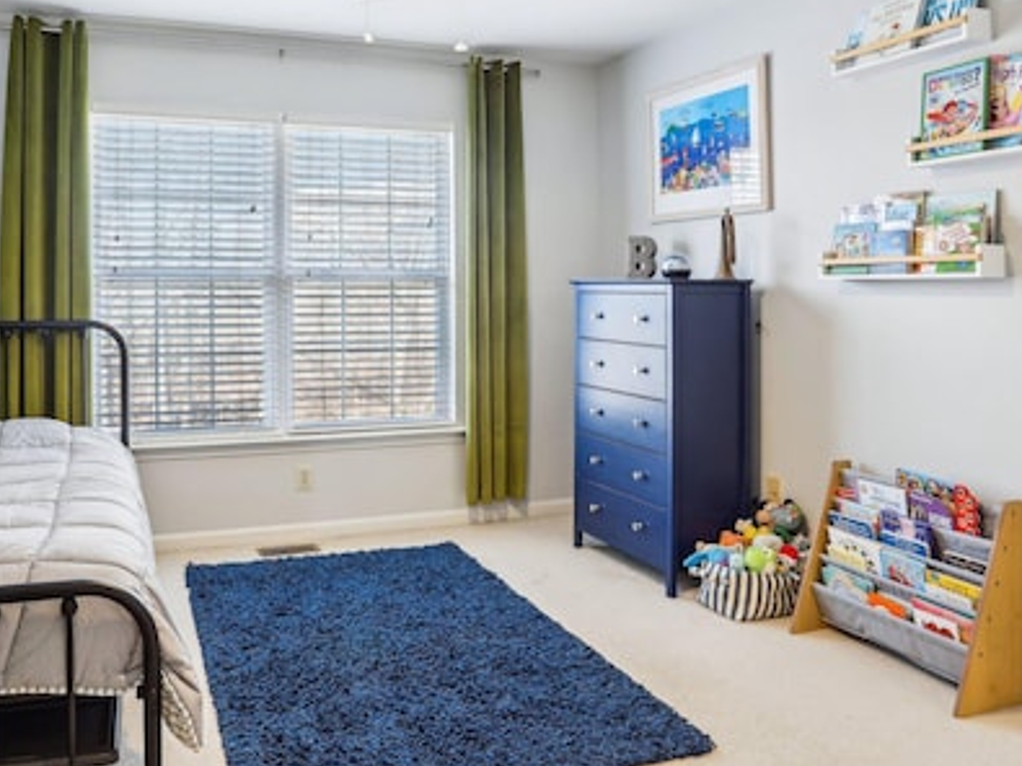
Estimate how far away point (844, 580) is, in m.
2.842
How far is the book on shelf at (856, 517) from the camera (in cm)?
286.5
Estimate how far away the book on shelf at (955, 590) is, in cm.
249.4
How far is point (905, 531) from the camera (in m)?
2.676
